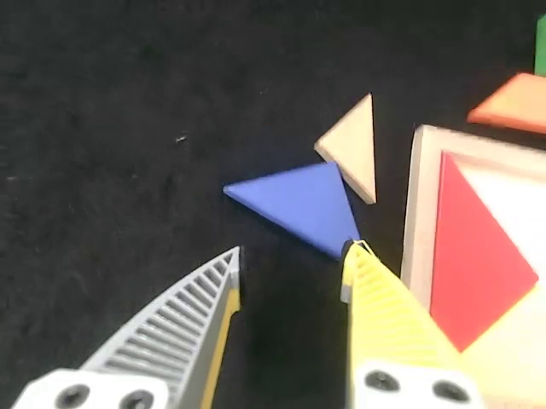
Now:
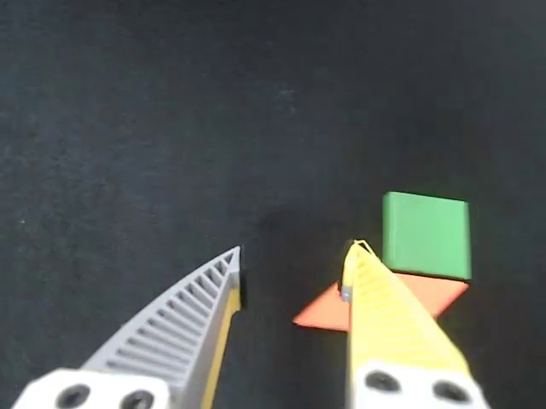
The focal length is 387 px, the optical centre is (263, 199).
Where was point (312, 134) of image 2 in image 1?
out of view
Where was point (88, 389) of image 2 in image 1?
on the gripper
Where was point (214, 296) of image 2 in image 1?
on the gripper
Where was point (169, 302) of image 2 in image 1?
on the gripper
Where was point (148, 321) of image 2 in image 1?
on the gripper
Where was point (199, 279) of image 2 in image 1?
on the gripper
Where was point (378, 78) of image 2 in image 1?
out of view
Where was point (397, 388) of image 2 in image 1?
on the gripper
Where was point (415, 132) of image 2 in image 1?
out of view
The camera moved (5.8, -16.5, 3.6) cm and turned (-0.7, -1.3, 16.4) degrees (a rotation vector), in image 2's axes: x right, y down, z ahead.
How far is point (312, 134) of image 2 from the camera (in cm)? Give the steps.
In image 1: out of view, so can't triangulate
Depth by eye ≈ 17.8 cm
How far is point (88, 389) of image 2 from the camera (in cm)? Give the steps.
In image 1: it moves with the camera, so can't triangulate
Depth by eye ≈ 7.1 cm
